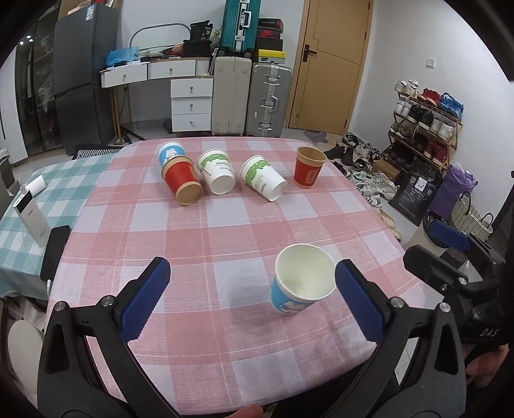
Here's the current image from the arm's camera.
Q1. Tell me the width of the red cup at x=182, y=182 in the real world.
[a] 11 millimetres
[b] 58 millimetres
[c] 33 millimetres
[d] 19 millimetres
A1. [b]

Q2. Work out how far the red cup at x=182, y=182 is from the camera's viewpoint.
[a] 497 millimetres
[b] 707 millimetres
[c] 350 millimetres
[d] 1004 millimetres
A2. [c]

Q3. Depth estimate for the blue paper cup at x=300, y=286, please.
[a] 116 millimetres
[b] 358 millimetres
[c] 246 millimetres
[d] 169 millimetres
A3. [c]

